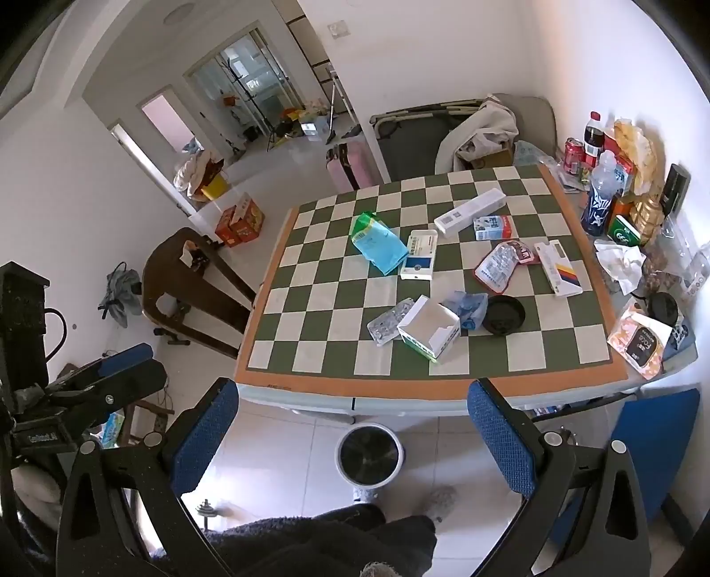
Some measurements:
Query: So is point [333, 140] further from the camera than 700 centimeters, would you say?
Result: No
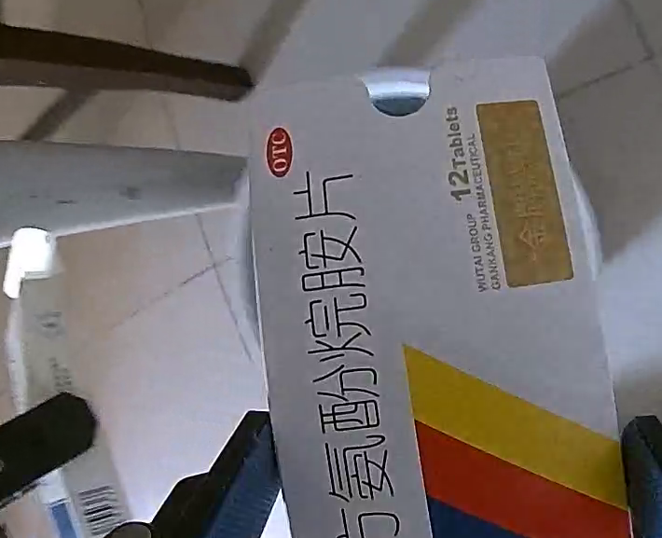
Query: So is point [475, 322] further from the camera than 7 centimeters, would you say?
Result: Yes
